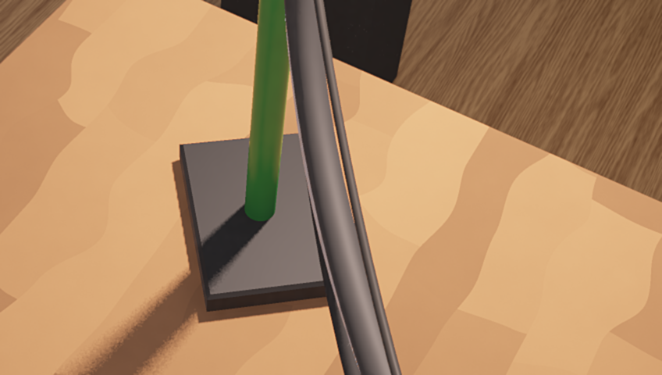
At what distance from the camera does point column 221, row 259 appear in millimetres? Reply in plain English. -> Point column 221, row 259 lies at roughly 621 mm from the camera.
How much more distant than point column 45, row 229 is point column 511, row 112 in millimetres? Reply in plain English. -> Point column 511, row 112 is farther from the camera than point column 45, row 229 by 1368 mm.
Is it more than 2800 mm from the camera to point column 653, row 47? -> No
